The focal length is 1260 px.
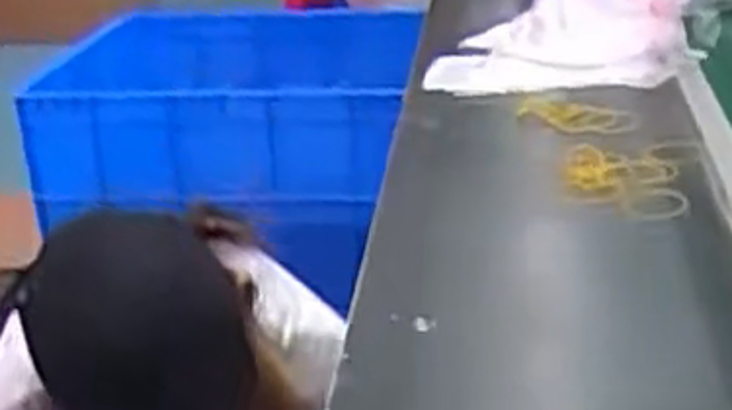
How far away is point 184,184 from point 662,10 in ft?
2.29

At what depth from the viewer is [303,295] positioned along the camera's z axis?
1322 millimetres

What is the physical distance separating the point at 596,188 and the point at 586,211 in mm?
34

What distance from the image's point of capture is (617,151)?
3.847 ft

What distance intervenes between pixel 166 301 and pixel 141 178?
27.48 inches

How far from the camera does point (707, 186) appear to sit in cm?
103.1

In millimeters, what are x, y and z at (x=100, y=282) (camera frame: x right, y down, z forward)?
(-229, 67, 1119)

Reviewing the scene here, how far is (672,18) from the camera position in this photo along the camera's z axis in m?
1.49

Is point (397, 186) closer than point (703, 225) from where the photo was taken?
No

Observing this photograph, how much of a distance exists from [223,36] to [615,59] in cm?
73.5

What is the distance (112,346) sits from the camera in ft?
3.52

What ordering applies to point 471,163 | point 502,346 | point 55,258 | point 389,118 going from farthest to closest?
point 389,118 → point 471,163 → point 55,258 → point 502,346

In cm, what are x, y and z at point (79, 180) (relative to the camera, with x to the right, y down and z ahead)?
(-40.2, -3.4, 181.7)

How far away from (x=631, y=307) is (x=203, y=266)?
385mm

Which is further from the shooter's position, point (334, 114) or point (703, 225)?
point (334, 114)

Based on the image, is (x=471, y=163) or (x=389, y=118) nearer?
(x=471, y=163)

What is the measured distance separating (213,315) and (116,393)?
110 mm

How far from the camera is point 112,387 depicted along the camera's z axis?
1038mm

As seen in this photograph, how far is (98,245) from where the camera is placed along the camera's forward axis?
115.6 cm

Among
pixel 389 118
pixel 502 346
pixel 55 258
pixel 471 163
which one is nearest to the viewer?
pixel 502 346

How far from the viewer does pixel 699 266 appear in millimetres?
1002

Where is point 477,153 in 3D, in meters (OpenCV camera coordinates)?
(0.111, -0.051, 1.253)

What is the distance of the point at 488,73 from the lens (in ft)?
4.88
